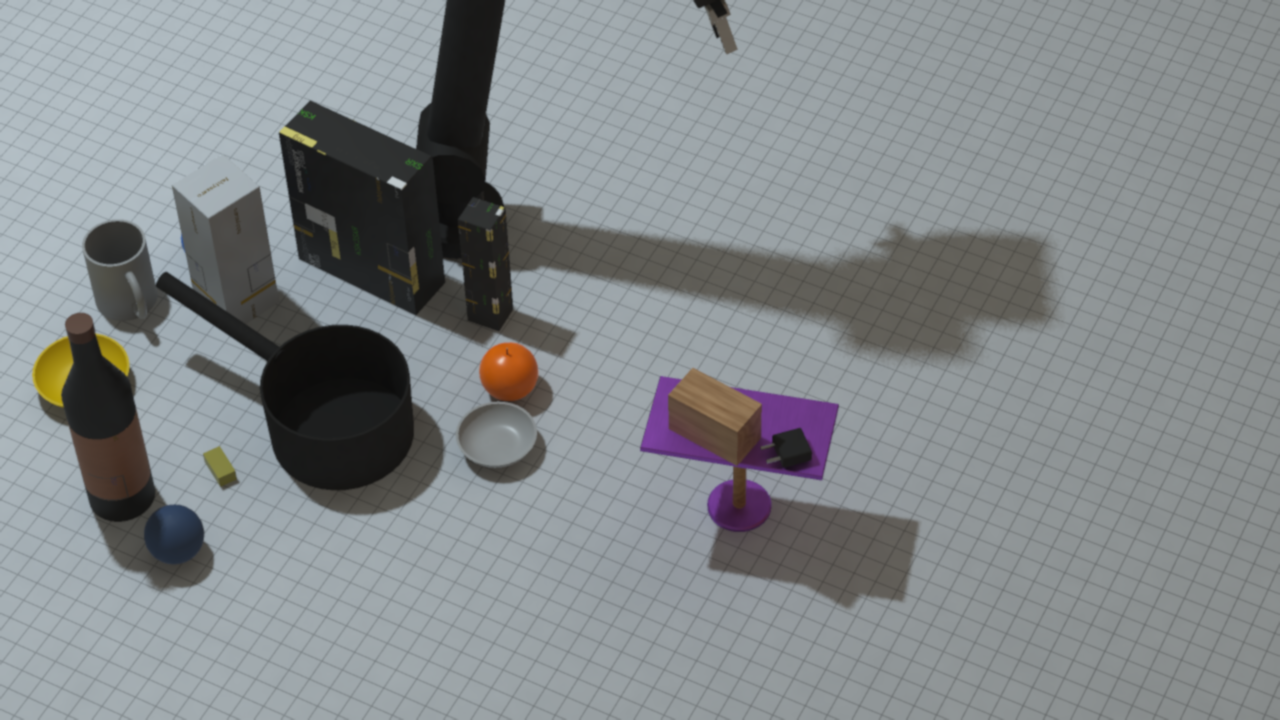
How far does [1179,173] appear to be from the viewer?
3.70 metres

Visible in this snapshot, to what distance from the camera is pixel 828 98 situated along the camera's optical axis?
379.5 centimetres

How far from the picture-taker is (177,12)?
391.9 centimetres

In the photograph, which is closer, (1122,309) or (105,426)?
(105,426)

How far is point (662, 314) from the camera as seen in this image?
357.0cm

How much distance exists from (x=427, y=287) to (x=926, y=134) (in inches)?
26.23

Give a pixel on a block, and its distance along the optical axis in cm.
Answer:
(220, 466), 341.6 cm

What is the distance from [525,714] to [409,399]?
1.334ft

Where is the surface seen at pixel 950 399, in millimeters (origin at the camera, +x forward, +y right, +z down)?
(3479, 360, 46)

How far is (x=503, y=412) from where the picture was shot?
3.46 meters

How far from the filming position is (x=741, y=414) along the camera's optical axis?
10.513 ft

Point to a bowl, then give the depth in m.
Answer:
(496, 434), 3.453 m

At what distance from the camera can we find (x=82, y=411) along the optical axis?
3.24 meters

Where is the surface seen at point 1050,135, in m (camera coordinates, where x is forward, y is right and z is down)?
(3.746, 0.512, -0.280)

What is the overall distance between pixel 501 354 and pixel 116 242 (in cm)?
50.0

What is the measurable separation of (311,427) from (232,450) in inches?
3.70

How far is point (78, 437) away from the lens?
3282mm

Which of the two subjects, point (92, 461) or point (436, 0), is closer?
point (92, 461)
